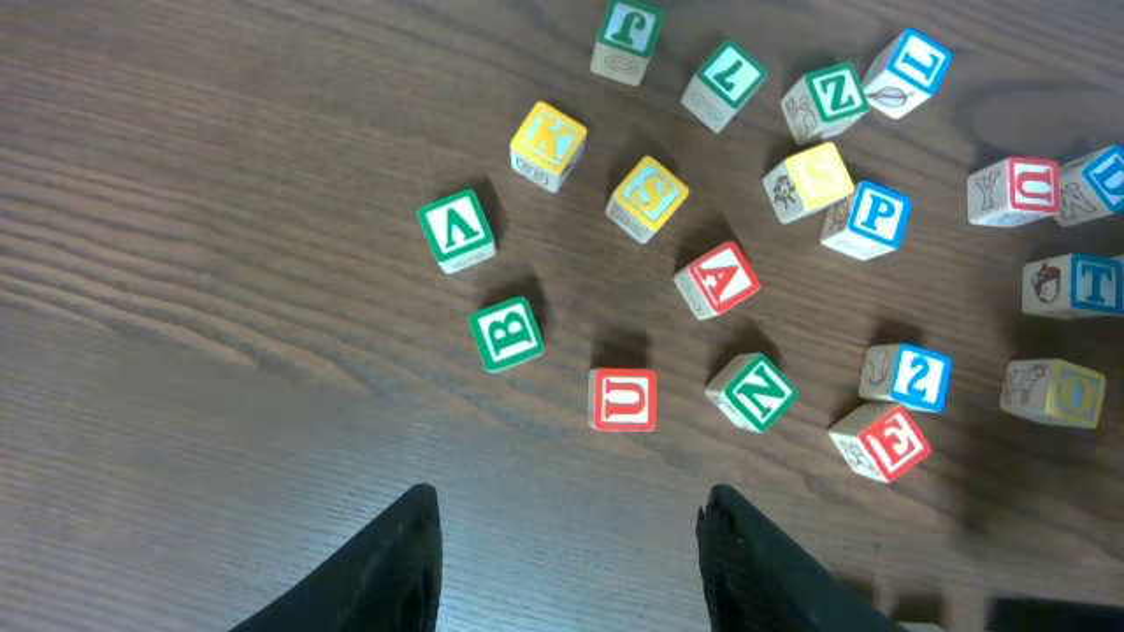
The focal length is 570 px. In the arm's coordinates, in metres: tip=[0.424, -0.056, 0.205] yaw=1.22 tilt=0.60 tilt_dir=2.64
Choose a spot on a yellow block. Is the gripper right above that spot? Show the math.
Yellow block: at (650, 193)
Going straight down, the gripper lands at: (524, 433)
Error right in the image ≈ 0.061 m
Error up in the image ≈ 0.124 m
Image right, in the arm's axes = (cos(yaw), sin(yaw)) = (cos(1.22), sin(1.22)) = (0.344, 0.939)
Image up, in the arm's axes = (-sin(yaw), cos(yaw)) = (-0.939, 0.344)
Move = error right · image right + error up · image up = 0.061 · (0.344, 0.939) + 0.124 · (-0.939, 0.344) = (-0.095, 0.100) m
Target = tip + move = (0.424, -0.056) + (-0.095, 0.100) = (0.329, 0.044) m
Length of the move = √((-0.095)² + 0.100²) = 0.138 m
Lined up (within 0.02 m)? 0.138 ≥ 0.02, so no
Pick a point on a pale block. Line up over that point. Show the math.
Pale block: at (1051, 388)
Going straight down, the gripper lands at: (524, 433)
Error right in the image ≈ 0.275 m
Error up in the image ≈ 0.025 m
Image right, in the arm's axes = (cos(yaw), sin(yaw)) = (cos(1.22), sin(1.22)) = (0.344, 0.939)
Image up, in the arm's axes = (-sin(yaw), cos(yaw)) = (-0.939, 0.344)
Move = error right · image right + error up · image up = 0.275 · (0.344, 0.939) + 0.025 · (-0.939, 0.344) = (0.071, 0.267) m
Target = tip + move = (0.424, -0.056) + (0.071, 0.267) = (0.495, 0.211) m
Length of the move = √(0.071² + 0.267²) = 0.276 m
Lined up before the move (within 0.02 m)? 0.276 ≥ 0.02, so no
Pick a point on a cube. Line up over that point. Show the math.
Cube: at (548, 143)
Going straight down, the gripper lands at: (524, 433)
Error right in the image ≈ 0.009 m
Error up in the image ≈ 0.148 m
Image right, in the arm's axes = (cos(yaw), sin(yaw)) = (cos(1.22), sin(1.22)) = (0.344, 0.939)
Image up, in the arm's axes = (-sin(yaw), cos(yaw)) = (-0.939, 0.344)
Move = error right · image right + error up · image up = 0.009 · (0.344, 0.939) + 0.148 · (-0.939, 0.344) = (-0.136, 0.059) m
Target = tip + move = (0.424, -0.056) + (-0.136, 0.059) = (0.288, 0.003) m
Length of the move = √((-0.136)² + 0.059²) = 0.148 m
Lined up before the move (within 0.02 m)? 0.148 ≥ 0.02, so no
